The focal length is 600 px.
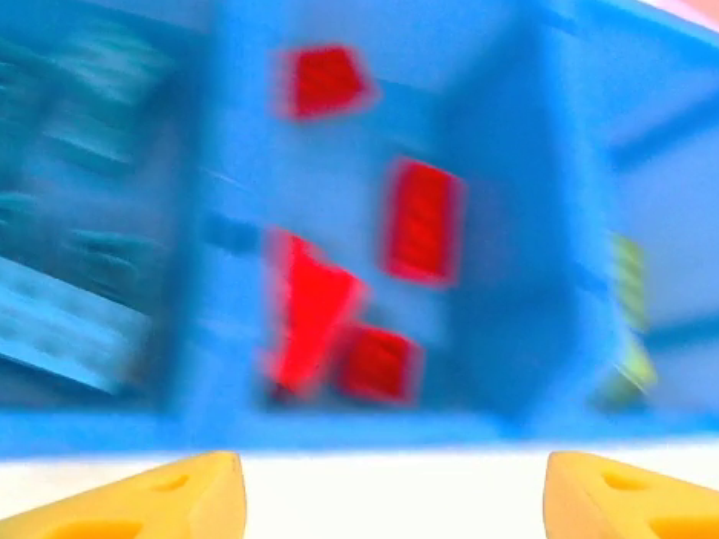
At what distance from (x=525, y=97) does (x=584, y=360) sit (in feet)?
0.454

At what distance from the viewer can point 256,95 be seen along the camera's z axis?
212 mm

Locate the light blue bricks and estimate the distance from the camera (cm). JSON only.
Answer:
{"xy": [37, 317], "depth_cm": 23.5}

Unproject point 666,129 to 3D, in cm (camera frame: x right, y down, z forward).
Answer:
(21.1, -9.7, 40.0)

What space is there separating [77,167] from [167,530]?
0.849 ft

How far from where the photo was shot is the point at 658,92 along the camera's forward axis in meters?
0.386

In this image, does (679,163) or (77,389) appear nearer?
(77,389)

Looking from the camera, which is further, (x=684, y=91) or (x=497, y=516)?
(x=684, y=91)

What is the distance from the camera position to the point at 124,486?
0.260ft

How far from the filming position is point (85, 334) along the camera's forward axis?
236 mm

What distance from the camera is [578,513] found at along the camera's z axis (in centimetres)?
7.7

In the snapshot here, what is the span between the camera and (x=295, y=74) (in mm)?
334

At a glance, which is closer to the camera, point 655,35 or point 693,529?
point 693,529

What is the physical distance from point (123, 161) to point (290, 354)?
0.121m

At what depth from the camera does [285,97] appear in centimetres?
33.1

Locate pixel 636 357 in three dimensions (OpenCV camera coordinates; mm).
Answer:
(167, 53, 354)

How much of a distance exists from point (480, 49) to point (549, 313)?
16.4 centimetres

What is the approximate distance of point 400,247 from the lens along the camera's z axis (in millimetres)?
327
